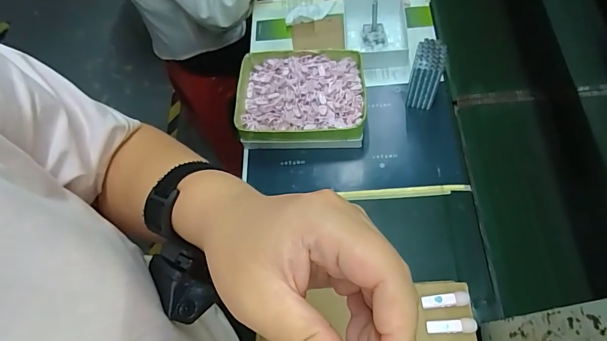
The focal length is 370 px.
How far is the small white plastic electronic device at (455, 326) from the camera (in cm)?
49.4
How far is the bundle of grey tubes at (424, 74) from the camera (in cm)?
67.7
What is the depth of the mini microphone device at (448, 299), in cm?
50.8
